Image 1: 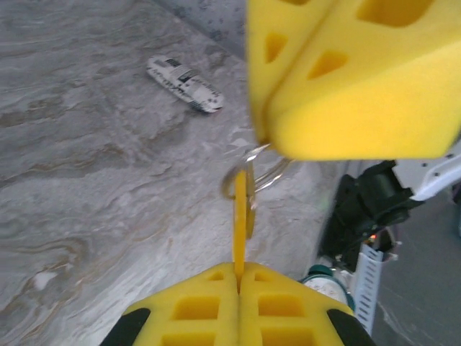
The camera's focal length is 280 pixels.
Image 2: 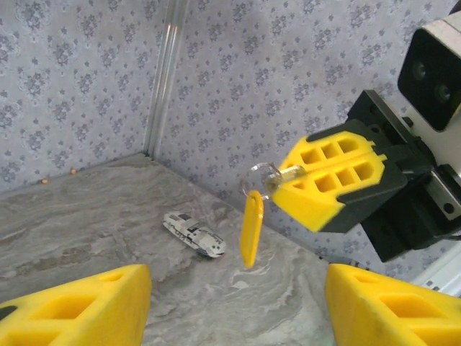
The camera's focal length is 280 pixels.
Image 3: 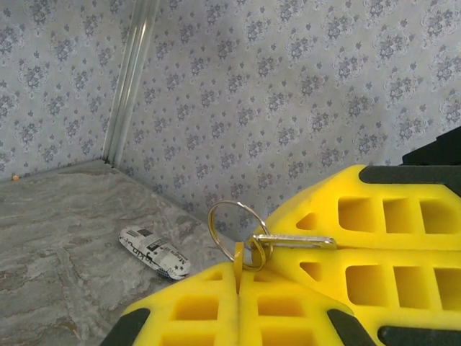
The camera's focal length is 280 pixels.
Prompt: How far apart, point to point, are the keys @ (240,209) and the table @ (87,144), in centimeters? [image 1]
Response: 42.0 centimeters

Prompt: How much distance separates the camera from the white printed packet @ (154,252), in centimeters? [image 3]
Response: 54.4 centimeters

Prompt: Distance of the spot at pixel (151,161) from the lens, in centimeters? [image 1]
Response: 45.1 centimeters

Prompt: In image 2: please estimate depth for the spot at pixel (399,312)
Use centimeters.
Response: 7.1 centimeters

